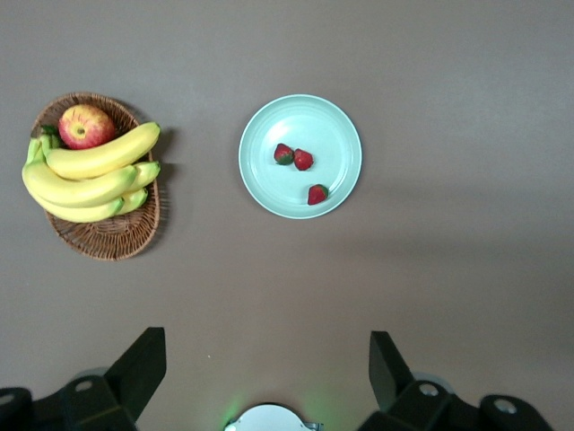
| berries (x, y) | [283, 153] |
| camera-to-point at [372, 198] distance | 59.8 centimeters. |
| pixel of the plate | [314, 117] |
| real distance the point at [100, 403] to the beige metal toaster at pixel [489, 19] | Beige metal toaster not visible. |
